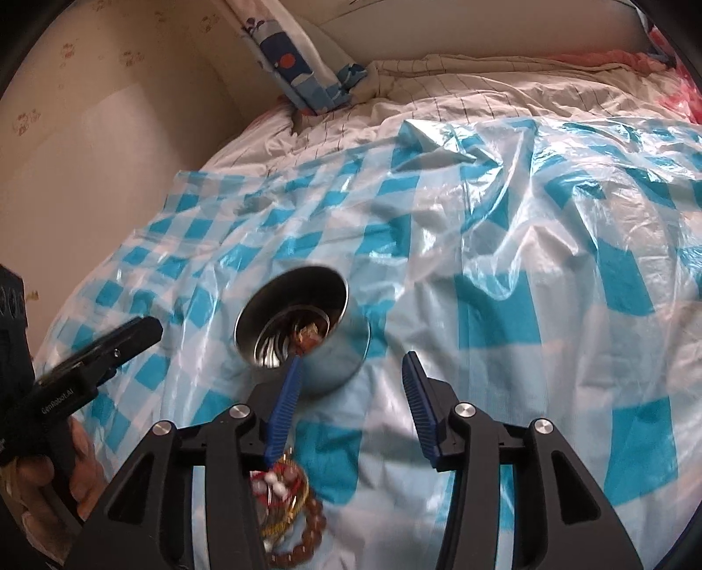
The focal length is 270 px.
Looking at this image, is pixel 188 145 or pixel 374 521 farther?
pixel 188 145

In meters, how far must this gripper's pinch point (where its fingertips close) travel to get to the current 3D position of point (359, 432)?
0.06

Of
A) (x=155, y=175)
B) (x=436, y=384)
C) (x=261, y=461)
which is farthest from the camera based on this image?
(x=155, y=175)

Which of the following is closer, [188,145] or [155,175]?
[155,175]

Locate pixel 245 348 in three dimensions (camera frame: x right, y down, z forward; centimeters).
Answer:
(-8.3, 4.2, 19.6)

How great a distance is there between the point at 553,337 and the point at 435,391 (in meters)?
0.10

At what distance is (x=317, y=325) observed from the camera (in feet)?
0.72

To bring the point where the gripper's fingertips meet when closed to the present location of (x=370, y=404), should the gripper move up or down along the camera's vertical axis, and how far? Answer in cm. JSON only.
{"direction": "down", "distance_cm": 3.5}

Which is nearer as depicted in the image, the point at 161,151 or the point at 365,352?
the point at 365,352

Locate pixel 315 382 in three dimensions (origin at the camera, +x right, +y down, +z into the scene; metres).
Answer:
(-0.026, 0.061, 0.180)

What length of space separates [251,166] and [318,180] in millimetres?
298

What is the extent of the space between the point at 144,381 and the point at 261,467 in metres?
0.35

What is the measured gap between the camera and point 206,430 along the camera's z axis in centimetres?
6.3

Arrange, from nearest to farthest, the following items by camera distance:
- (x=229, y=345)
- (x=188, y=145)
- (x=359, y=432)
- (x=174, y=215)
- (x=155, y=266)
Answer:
(x=359, y=432) → (x=229, y=345) → (x=155, y=266) → (x=174, y=215) → (x=188, y=145)

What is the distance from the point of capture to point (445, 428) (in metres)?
0.07

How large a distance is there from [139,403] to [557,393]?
429 mm

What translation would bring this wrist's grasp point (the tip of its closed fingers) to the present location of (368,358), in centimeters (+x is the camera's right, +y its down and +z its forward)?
(1.0, 1.1, 6.7)

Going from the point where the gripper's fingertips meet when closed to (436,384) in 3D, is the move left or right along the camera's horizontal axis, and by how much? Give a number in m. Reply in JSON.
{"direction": "right", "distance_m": 0.030}

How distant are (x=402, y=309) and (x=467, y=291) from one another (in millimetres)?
51

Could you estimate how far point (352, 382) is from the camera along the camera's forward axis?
18.8 cm

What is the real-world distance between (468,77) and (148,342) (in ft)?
2.74

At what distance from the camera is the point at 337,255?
28.7 cm

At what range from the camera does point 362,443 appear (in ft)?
0.49

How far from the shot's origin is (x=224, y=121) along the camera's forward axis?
3.075ft

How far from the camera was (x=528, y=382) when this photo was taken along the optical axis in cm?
12.3

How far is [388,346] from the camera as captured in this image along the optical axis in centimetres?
19.2

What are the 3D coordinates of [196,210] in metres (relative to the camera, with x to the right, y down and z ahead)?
(-0.366, -0.198, 0.537)
